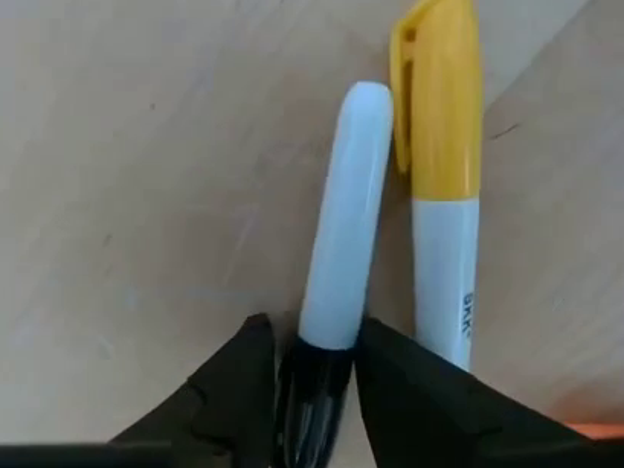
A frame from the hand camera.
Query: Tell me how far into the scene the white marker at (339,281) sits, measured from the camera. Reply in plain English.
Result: It's roughly 0.088 meters from the lens.
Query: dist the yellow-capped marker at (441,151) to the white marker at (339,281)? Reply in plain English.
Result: Somewhere around 0.028 meters.
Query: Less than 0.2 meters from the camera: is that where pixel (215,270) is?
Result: Yes
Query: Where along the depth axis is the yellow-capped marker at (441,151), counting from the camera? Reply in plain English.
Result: The yellow-capped marker at (441,151) sits about 0.083 meters away.
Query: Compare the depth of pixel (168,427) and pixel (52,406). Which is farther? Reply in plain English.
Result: Pixel (52,406) is the more distant one.
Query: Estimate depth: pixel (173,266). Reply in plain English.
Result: About 0.097 meters from the camera.
